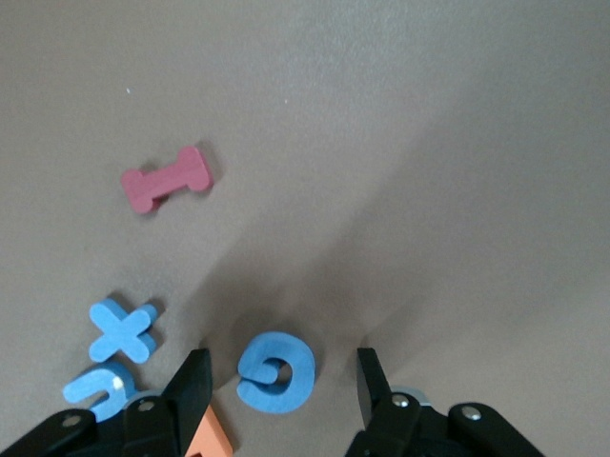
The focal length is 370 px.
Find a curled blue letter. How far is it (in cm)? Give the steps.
Location: (277, 371)
Opposite edges: (274, 412), (278, 331)
Apparent span = sqrt((278 - 274)**2 + (412 - 331)**2) = 81 px
Real span ~ 3.3 cm
Distance from the camera = focal length * real span / apparent span = 370 * 3.3 / 81 = 15.1 cm
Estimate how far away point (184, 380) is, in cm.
12.8
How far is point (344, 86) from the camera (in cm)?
14.2
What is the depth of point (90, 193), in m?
0.146
